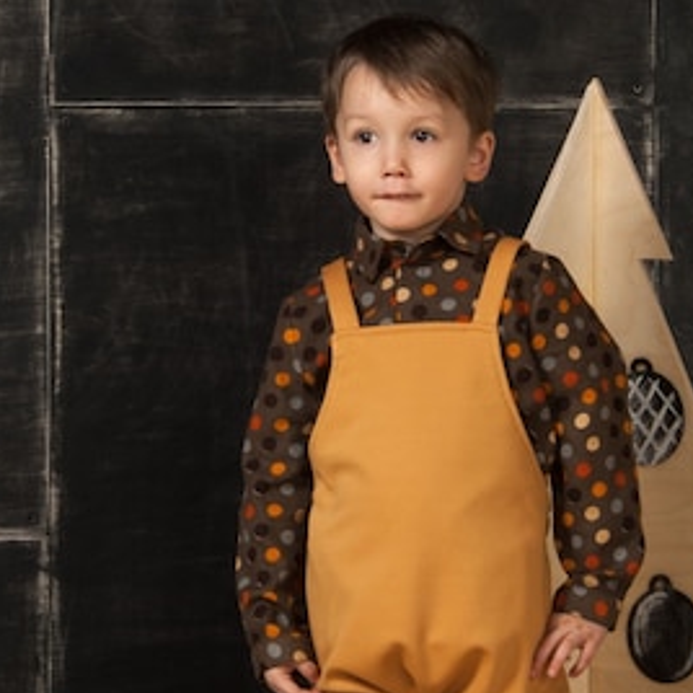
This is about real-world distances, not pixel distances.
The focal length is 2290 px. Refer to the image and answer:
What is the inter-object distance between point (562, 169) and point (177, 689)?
87 cm

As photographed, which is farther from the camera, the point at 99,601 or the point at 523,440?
the point at 99,601

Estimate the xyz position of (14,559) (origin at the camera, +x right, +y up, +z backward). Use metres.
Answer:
(-0.43, -0.27, -2.95)

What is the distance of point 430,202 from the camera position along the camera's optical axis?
230 cm

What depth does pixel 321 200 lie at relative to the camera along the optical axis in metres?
2.96

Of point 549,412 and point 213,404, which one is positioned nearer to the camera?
point 549,412

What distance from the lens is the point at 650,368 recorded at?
2.59m

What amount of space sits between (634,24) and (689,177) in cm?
21

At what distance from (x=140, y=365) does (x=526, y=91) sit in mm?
608

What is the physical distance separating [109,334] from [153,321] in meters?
0.06

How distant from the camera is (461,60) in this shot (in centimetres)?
231

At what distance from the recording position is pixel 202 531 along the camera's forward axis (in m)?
2.95

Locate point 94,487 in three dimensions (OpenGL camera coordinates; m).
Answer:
(-0.32, -0.18, -2.95)

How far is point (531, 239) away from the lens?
2582mm

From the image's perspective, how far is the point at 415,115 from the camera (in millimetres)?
2288

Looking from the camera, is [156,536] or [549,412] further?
[156,536]

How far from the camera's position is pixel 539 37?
296cm

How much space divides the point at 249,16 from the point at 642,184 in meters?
0.56

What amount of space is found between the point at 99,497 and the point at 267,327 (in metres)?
0.31

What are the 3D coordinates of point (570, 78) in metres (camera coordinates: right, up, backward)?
(0.29, 0.34, -2.96)

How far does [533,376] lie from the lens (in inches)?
90.5
